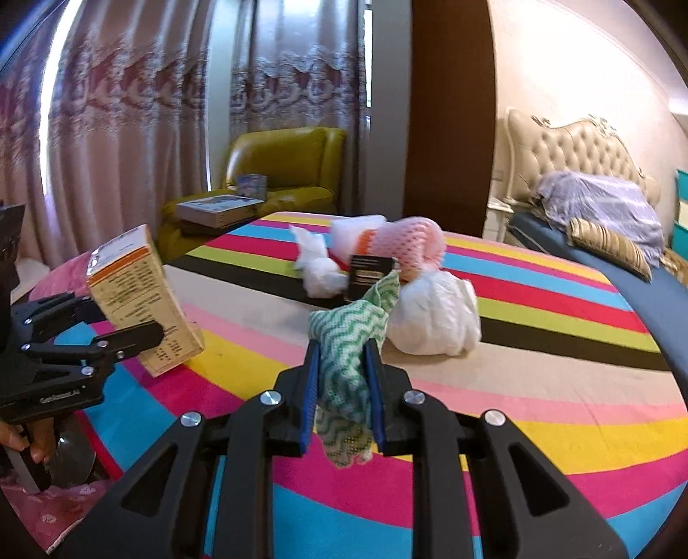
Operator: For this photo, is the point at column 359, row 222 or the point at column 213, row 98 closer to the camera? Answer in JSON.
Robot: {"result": "point at column 359, row 222"}
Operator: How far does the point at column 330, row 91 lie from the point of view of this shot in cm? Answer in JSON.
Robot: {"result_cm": 152.0}
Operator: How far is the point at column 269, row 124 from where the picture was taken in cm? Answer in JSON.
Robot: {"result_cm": 173.2}
